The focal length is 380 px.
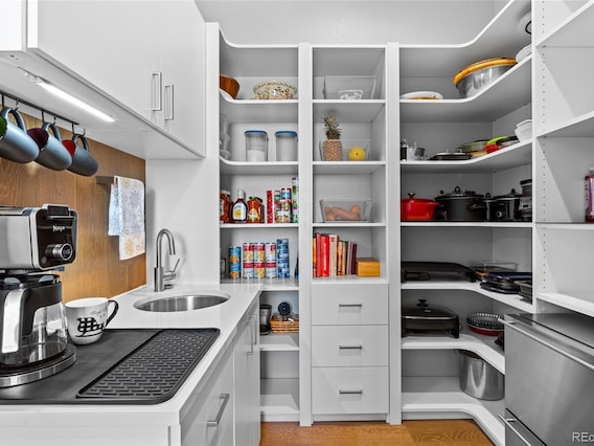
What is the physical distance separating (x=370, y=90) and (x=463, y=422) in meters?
2.20

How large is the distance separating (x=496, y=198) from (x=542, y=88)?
67cm

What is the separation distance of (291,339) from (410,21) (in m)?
2.35

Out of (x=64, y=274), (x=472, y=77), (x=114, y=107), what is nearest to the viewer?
(x=114, y=107)

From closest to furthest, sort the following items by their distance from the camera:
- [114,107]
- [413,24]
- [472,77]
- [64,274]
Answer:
[114,107] → [64,274] → [472,77] → [413,24]

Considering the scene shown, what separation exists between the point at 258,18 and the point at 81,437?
2.67 meters

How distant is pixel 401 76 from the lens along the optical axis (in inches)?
104

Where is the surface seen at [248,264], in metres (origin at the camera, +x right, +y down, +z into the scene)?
(-0.32, 0.27, 2.50)

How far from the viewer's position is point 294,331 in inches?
95.8

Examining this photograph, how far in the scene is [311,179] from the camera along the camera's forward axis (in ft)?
7.46

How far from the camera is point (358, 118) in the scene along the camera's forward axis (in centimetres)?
260

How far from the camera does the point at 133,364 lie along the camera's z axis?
98cm

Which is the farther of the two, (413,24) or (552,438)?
(413,24)

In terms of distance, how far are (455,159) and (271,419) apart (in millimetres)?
1956

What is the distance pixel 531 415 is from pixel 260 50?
7.42 ft

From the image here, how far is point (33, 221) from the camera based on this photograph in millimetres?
875

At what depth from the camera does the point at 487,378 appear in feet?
7.61

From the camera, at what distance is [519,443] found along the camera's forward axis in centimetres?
145

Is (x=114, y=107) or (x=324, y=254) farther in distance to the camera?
(x=324, y=254)

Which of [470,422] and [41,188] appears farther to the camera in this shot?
[470,422]

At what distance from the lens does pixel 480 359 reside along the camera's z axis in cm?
235

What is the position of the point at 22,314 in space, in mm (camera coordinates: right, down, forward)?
(-601, 201, 841)

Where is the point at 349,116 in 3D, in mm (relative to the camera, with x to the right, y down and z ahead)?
(359, -719, 2551)
